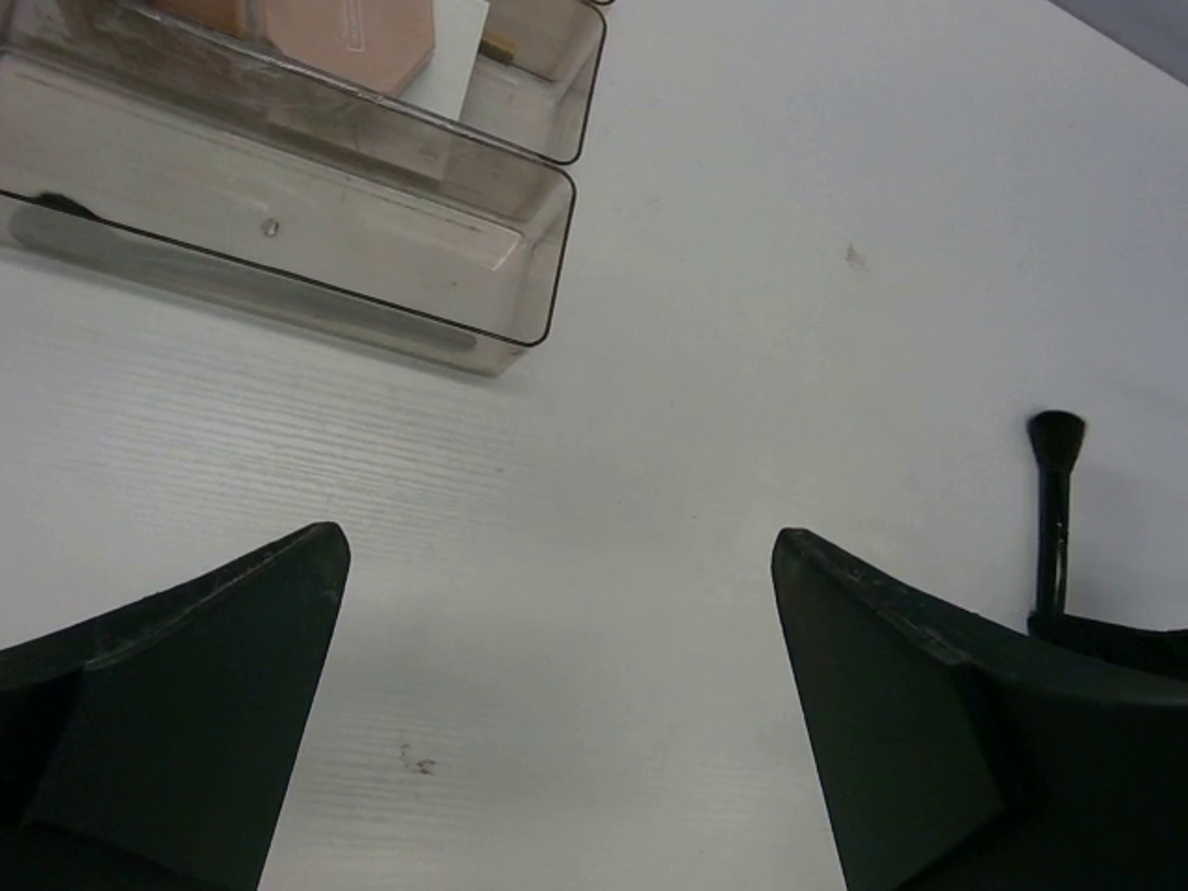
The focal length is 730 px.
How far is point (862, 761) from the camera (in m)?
0.104
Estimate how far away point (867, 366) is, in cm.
41.5
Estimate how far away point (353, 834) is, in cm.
28.9
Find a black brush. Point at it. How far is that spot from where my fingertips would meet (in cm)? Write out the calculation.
Where the fingertips would meet: at (559, 539), depth ≈ 14.9 cm
Black brush: at (1058, 431), depth ≈ 45.3 cm
Ahead = object depth − fingertip depth = 45.3 − 14.9 = 30.4 cm
Right of the fingertips ≈ 30.4 cm
Down from the fingertips ≈ -3.3 cm
Straight-line distance = √(ahead² + right² + down²) = √(30.4² + 30.4² + (-3.3)²) = 43.1 cm
